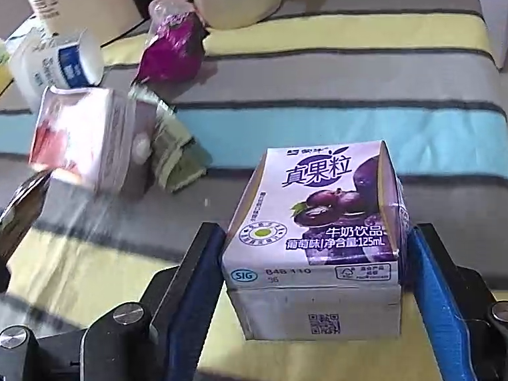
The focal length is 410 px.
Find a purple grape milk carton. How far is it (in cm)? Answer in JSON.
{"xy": [314, 253], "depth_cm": 10.4}
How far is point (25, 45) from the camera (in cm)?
27.2
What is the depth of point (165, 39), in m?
0.247
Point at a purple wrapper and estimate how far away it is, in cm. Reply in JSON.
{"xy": [173, 55], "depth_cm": 24.6}
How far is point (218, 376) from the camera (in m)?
0.136
